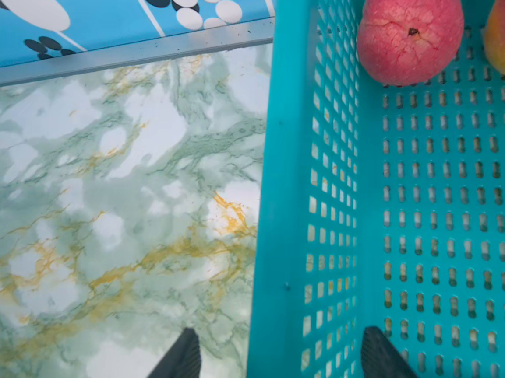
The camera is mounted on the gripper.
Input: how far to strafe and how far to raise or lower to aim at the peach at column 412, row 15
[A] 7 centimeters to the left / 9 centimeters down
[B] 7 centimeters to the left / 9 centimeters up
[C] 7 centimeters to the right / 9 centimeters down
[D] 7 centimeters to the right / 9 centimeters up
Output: D
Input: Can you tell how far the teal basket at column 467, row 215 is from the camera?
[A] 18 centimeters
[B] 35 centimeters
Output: A
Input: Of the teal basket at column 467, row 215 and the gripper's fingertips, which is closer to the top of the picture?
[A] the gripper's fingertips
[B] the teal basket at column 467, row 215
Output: B
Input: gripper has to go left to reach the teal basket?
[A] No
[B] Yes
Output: A
